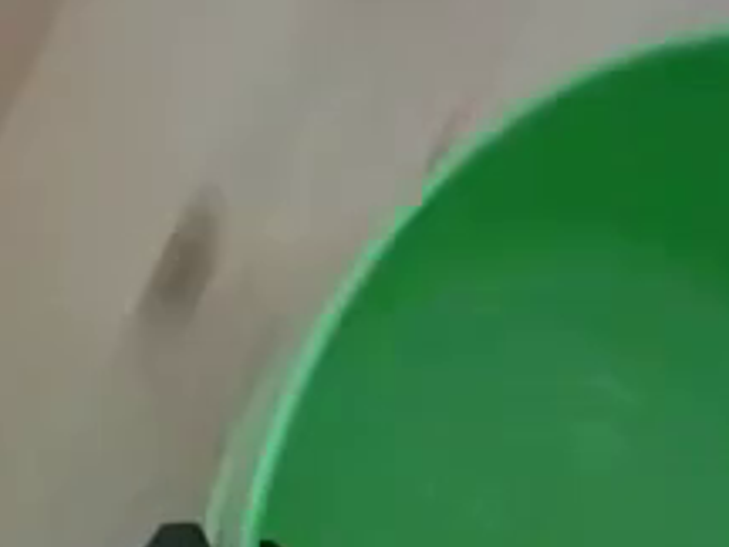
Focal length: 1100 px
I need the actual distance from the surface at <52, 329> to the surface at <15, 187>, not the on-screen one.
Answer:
~0.9 inches
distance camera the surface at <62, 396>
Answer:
The surface at <62, 396> sits about 6.1 inches away.
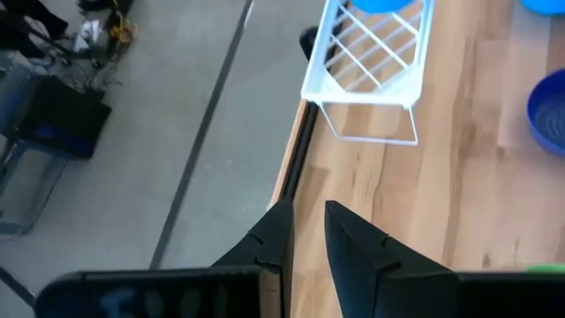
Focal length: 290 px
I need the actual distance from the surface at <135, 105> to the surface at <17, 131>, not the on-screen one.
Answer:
~28.7 inches
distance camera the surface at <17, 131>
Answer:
The surface at <17, 131> sits about 72.5 inches away.
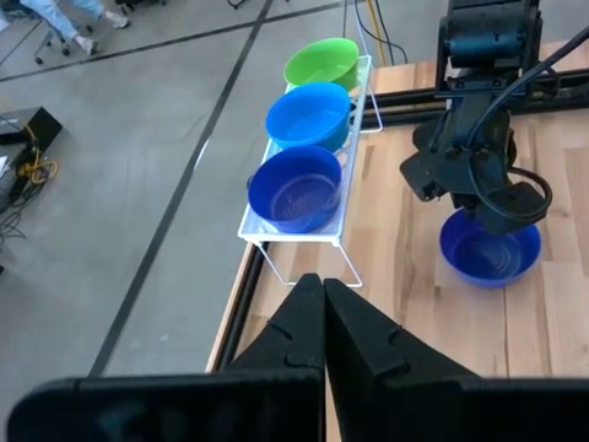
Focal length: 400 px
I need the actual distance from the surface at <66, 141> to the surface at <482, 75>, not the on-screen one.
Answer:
~128.7 inches
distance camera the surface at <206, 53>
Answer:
The surface at <206, 53> sits about 120.8 inches away.
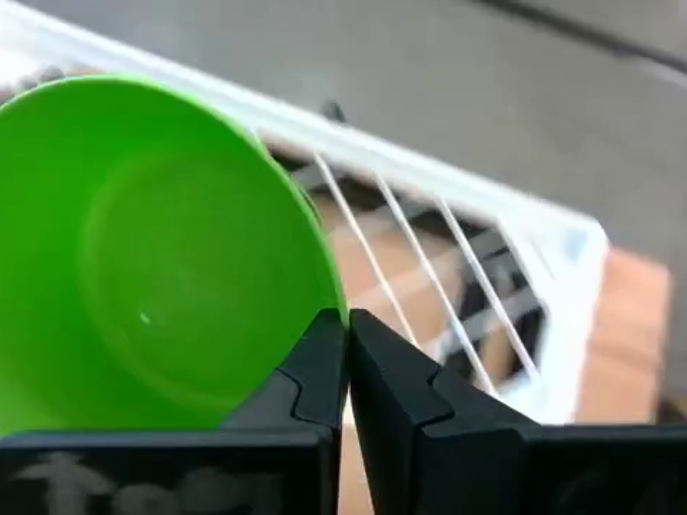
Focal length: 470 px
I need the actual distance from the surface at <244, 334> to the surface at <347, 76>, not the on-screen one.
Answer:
~51.8 inches
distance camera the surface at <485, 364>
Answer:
The surface at <485, 364> sits about 15.1 inches away.
